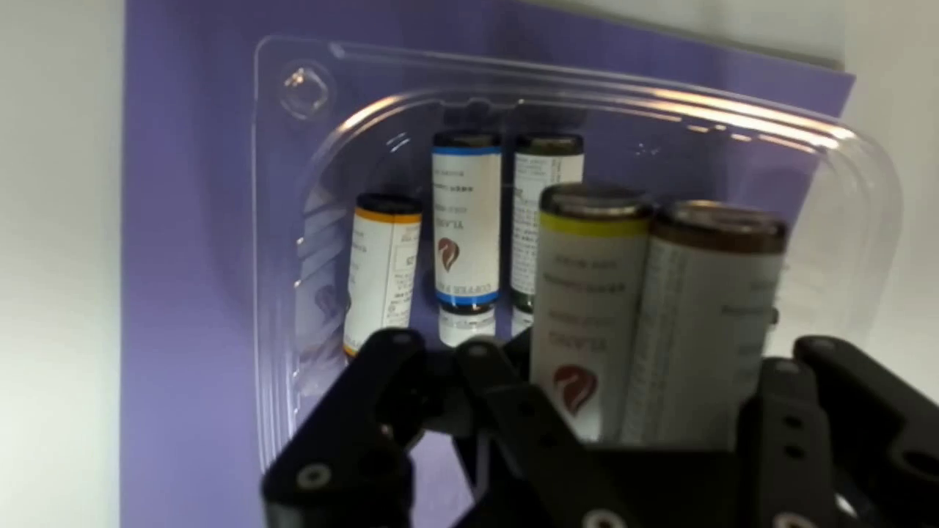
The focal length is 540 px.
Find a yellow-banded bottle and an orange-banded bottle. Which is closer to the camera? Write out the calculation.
Yellow-banded bottle: pixel (586, 293), depth ~ 11.1 cm
Orange-banded bottle: pixel (384, 270), depth ~ 18.8 cm
Depths: 11.1 < 18.8
Closer to the camera: yellow-banded bottle
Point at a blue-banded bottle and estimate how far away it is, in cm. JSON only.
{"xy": [466, 220], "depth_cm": 18.2}
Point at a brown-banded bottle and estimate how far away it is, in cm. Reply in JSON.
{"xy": [707, 315], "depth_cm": 10.2}
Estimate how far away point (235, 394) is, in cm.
22.8
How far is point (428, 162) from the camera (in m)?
0.201
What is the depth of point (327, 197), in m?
0.204
